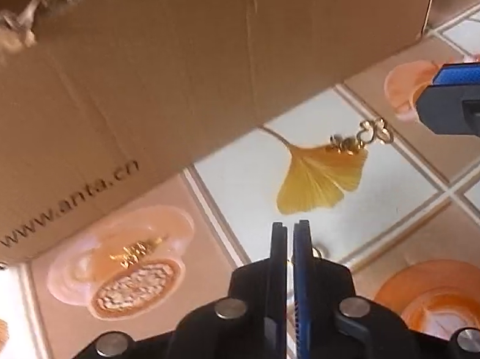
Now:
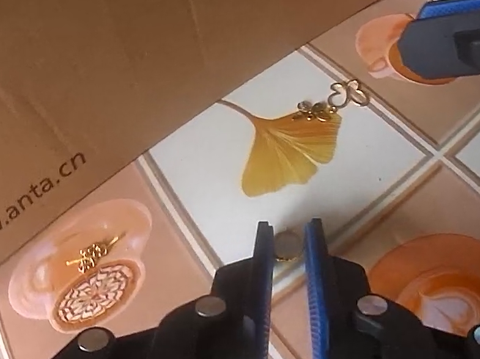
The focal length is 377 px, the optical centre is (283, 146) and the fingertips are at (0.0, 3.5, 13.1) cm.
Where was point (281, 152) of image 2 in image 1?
[313, 178]
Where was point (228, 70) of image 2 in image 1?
[272, 99]
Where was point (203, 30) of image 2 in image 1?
[256, 62]
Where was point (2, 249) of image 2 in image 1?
[46, 239]
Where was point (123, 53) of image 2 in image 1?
[188, 78]
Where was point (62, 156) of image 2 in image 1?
[118, 162]
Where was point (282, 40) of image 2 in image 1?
[321, 76]
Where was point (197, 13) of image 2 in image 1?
[253, 47]
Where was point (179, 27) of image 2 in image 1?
[236, 58]
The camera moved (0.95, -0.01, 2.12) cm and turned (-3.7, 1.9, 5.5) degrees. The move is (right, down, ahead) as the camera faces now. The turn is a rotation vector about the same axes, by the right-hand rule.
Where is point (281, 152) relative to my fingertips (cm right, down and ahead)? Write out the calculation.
Same point in image 1: (313, 178)
Lens distortion: small
Without the rotation = (313, 178) rotated by (3.7, -1.9, -5.5) degrees = (302, 151)
Shift in x = 302 - 281 = 21 px
Pixels from centre = 302 - 283 = 19 px
Depth = (focal length * move right - pixels from centre * move ahead) / shift = (377 * 0.95 - 19 * 2.12) / 21 = (358.15 - 40.28) / 21 = 317.87 / 21 = 15.1 cm
Right of the camera = (x - centre x) * depth / focal length = (281 - 283) * 15.1 / 377 = -0.1 cm
Down from the camera = (y - centre y) * depth / focal length = (152 - 146) * 15.1 / 377 = 0.2 cm
From the fingertips = (right, down, depth) - fingertips = (-0.1, 0.2, 15.1) - (0.0, 3.5, 13.1) = (-0.1, -3.3, 2.0) cm
Is that point where the fingertips would close? no
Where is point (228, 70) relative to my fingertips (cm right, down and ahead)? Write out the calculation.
Same point in image 1: (272, 99)
Lens distortion: small
Without the rotation = (272, 99) rotated by (3.7, -1.9, -5.5) degrees = (254, 76)
Shift in x = 254 - 228 = 26 px
Pixels from centre = 254 - 283 = -29 px
Depth = (focal length * move right - pixels from centre * move ahead) / shift = (377 * 0.95 - (-29) * 2.12) / 26 = (358.15 - (-61.48)) / 26 = 419.63 / 26 = 16.1 cm
Right of the camera = (x - centre x) * depth / focal length = (228 - 283) * 16.1 / 377 = -2.3 cm
Down from the camera = (y - centre y) * depth / focal length = (70 - 146) * 16.1 / 377 = -3.2 cm
From the fingertips = (right, down, depth) - fingertips = (-2.3, -3.2, 16.1) - (0.0, 3.5, 13.1) = (-2.3, -6.7, 3.0) cm
Is that point where the fingertips would close? no
